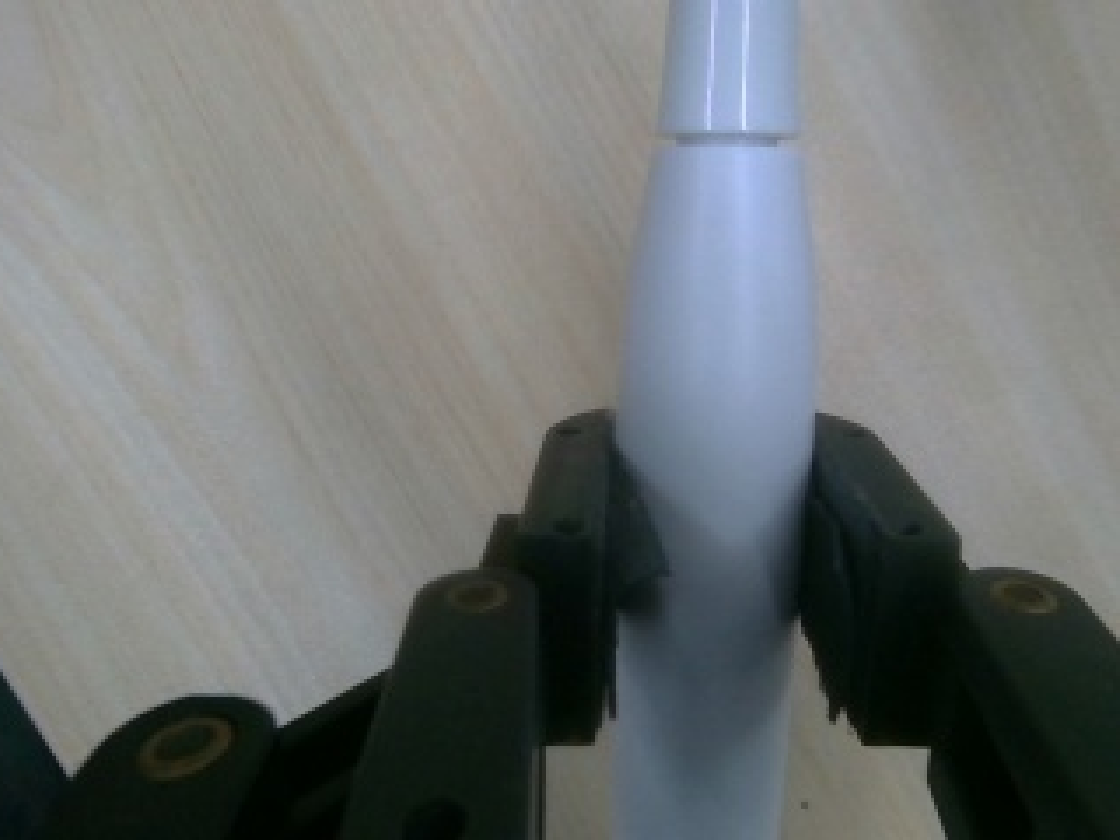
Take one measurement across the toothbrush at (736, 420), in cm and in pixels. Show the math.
Actual size ≈ 2.3 cm
Edge pixels: (617, 420), (813, 420)
Apparent size = 813 − 617 = 196 px
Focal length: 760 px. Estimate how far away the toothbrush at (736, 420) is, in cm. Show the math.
Depth = focal length × actual size ÷ apparent size = 760 × 2.3 ÷ 196 = 8.9 cm
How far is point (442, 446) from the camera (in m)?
0.14
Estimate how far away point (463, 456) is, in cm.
14.5
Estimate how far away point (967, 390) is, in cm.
14.6
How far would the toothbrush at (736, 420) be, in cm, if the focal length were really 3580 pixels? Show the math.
Depth = focal length × actual size ÷ apparent size = 3580 × 2.3 ÷ 196 = 42.0 cm
